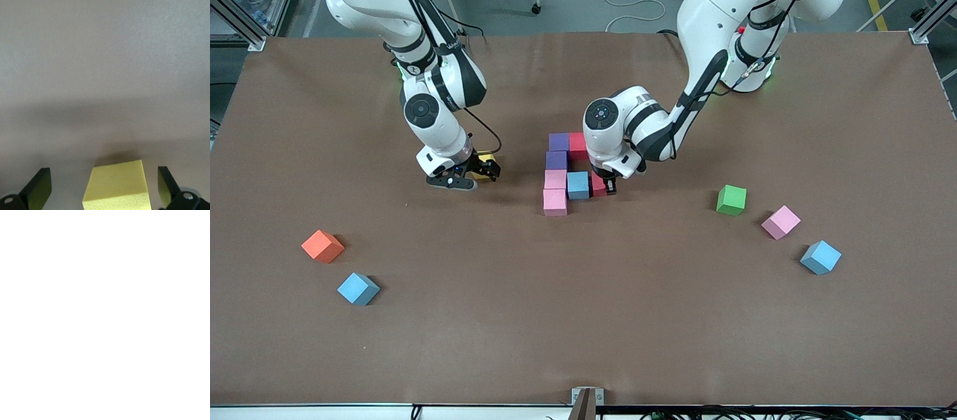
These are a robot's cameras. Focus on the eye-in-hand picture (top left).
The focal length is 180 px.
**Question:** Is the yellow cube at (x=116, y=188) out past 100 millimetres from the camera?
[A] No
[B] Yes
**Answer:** [B] Yes

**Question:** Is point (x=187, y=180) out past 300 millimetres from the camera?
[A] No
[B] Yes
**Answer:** [A] No

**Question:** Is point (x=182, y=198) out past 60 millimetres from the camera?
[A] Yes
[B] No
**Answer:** [A] Yes

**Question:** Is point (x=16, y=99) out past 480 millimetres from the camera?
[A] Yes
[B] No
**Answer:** [B] No

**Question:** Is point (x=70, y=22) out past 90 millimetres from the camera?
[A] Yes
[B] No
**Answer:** [A] Yes

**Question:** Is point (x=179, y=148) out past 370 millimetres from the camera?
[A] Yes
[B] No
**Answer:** [B] No

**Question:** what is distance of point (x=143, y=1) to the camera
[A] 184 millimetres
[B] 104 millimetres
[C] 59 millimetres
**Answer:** [A] 184 millimetres

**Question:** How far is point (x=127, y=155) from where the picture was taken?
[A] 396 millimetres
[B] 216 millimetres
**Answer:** [B] 216 millimetres

